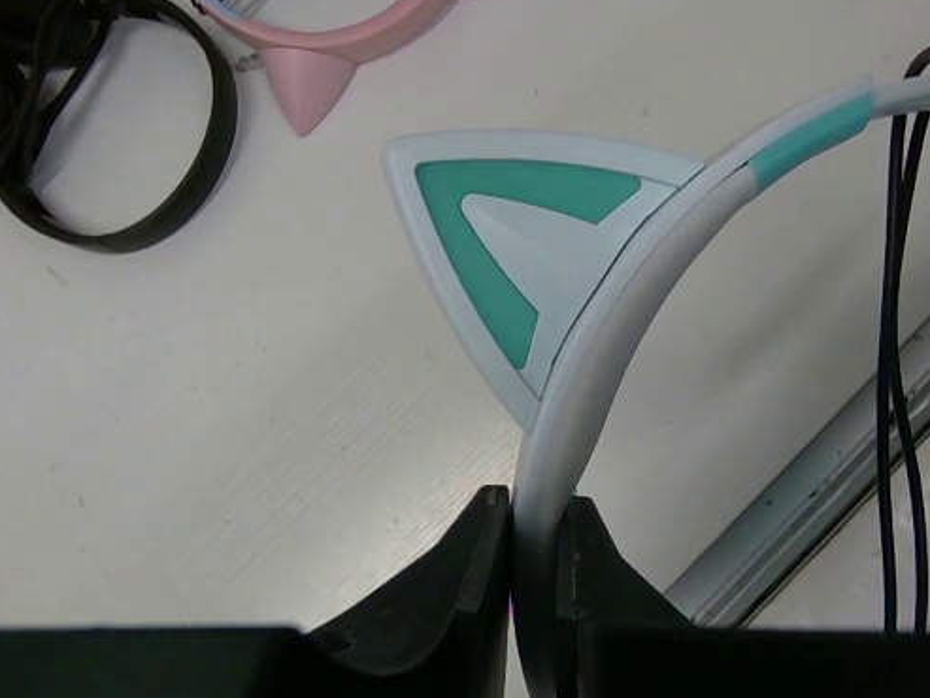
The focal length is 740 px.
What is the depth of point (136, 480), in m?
0.419
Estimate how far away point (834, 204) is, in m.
0.416
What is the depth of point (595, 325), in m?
0.119
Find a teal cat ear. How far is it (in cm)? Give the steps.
Location: (519, 217)
Opposite edges: (387, 147), (597, 286)
Size in the image = √((597 - 387)² + (286 - 147)²) = 252 px
Real size ≈ 4.1 cm
Distance from the camera = focal length × real size / size in the image = 740 × 4.1 / 252 = 12.0 cm
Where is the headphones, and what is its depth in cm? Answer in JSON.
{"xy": [42, 19], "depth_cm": 39.1}
